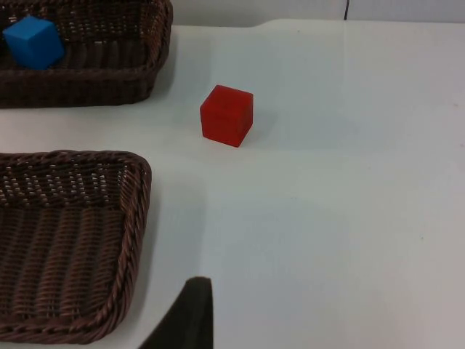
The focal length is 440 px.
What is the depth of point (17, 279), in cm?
42.3
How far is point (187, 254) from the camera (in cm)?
44.5
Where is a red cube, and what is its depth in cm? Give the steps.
Position in the image: (227, 110)
Endpoints: (218, 141), (234, 89)
Span in pixels = sqrt((234 - 218)**2 + (141 - 89)**2) = 54 px
True span ~ 6.4 cm
Depth = focal length * true span / span in pixels = 440 * 6.4 / 54 = 52.1 cm
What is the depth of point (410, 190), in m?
0.487
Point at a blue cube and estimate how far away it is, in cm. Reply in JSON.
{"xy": [33, 38], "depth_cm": 59.0}
